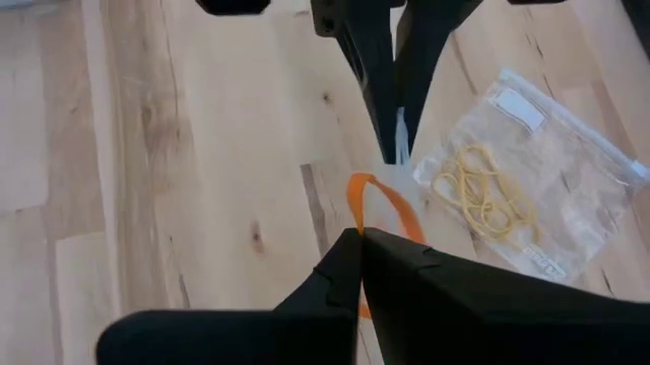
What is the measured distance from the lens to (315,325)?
0.036 m

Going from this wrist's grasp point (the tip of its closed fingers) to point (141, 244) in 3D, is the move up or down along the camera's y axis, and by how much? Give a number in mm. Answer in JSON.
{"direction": "down", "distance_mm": 34}

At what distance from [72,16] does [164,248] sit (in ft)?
0.831

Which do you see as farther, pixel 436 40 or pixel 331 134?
pixel 331 134

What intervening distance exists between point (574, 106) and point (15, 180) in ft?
1.703

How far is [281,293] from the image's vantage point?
0.905ft

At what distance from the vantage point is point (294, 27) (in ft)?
1.065

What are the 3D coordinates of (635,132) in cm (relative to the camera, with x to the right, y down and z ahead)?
(29.0, -4.9, 30.6)

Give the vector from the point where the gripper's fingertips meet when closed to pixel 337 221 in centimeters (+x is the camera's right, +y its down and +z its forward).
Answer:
(-0.1, 1.4, 17.9)

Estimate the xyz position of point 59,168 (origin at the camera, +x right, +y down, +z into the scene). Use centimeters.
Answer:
(-24.1, -1.4, 29.4)

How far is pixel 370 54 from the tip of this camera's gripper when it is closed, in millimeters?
77

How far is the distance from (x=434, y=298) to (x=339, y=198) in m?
0.234

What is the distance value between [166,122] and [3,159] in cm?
14.8

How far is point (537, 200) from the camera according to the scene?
11.51 inches

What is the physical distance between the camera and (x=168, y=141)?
0.300m

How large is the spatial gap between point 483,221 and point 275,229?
0.599 feet

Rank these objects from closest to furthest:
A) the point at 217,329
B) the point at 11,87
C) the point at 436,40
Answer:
the point at 217,329, the point at 436,40, the point at 11,87

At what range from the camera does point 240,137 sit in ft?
0.990

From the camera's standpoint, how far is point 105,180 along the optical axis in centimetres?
29.3

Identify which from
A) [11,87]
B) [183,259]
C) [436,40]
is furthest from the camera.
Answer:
[11,87]

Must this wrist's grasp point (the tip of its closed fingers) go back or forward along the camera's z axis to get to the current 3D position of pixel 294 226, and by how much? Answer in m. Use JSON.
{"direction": "forward", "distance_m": 0.178}

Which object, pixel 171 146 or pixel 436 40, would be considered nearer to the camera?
pixel 436 40

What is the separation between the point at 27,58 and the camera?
315 mm

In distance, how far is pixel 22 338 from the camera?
0.266m

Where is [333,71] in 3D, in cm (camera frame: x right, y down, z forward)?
(0.7, -10.8, 31.5)

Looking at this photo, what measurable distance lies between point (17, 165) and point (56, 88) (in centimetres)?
7.9
